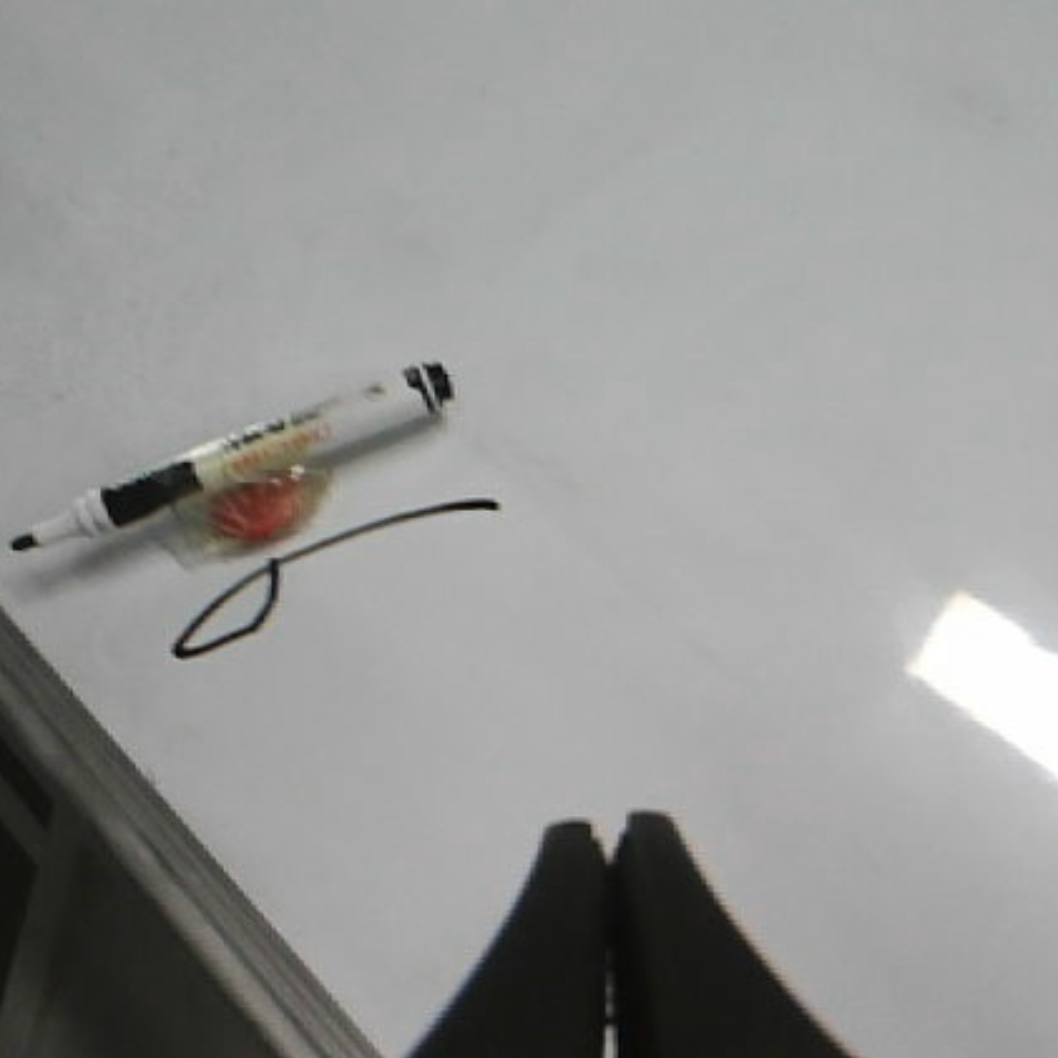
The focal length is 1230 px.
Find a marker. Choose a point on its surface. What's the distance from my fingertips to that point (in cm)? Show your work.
Where the fingertips would meet: pixel (623, 910), depth ~ 11.7 cm
Marker: pixel (272, 446), depth ~ 37.7 cm
Ahead = object depth - fingertip depth = 37.7 - 11.7 = 26.0 cm
Right of the fingertips ~ -10.6 cm
Down from the fingertips ~ -7.2 cm
Total distance = sqrt(ahead**2 + right**2 + down**2) = sqrt(26.0**2 + (-10.6)**2 + (-7.2)**2) = 29.0 cm
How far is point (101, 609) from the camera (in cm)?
38.3
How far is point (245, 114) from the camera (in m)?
0.460
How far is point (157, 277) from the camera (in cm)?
43.6
